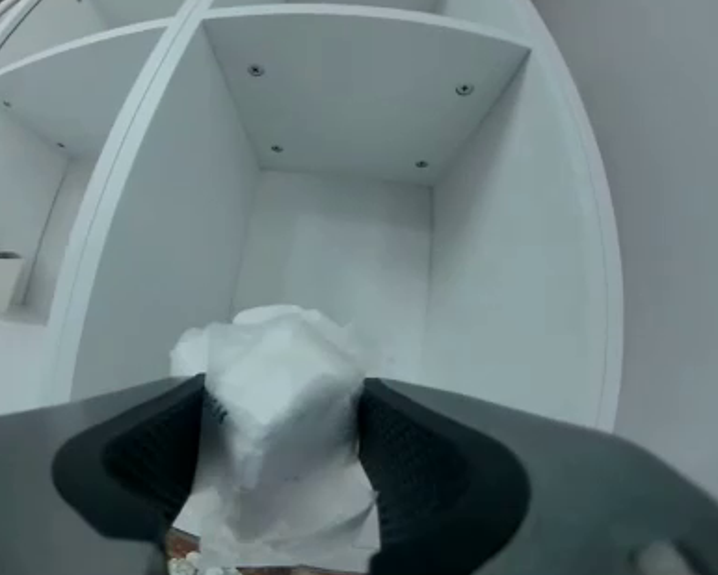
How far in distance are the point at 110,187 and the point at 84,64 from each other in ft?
0.69

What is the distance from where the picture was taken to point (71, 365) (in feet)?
0.32

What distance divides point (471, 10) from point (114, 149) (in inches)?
15.30

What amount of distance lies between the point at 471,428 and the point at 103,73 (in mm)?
379

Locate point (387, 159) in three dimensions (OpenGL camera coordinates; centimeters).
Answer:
(4.0, 15.3, -32.2)

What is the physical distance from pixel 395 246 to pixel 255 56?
27.1 cm

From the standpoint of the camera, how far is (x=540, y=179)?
17.6 cm

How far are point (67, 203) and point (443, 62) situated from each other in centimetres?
59.0

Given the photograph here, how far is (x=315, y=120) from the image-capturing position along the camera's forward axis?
25.6 cm

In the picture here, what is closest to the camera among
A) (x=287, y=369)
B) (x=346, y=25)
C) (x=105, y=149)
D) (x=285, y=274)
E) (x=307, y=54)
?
(x=287, y=369)

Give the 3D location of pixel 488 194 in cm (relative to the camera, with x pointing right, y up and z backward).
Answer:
(11.9, 7.9, -24.3)

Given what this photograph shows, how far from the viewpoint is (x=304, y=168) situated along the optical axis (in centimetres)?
35.5

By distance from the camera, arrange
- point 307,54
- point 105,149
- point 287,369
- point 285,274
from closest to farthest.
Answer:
1. point 287,369
2. point 105,149
3. point 307,54
4. point 285,274

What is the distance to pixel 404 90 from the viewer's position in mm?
211

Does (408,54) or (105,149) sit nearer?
(105,149)

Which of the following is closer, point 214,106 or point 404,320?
point 214,106

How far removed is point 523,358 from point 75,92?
1.664 ft

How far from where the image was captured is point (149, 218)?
14.1cm

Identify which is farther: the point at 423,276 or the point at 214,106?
the point at 423,276

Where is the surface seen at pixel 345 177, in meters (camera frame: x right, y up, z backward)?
(-0.015, 0.151, -0.370)

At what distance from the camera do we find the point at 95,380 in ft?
0.37

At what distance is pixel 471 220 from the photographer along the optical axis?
0.27 m

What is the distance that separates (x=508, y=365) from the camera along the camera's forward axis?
0.20 metres
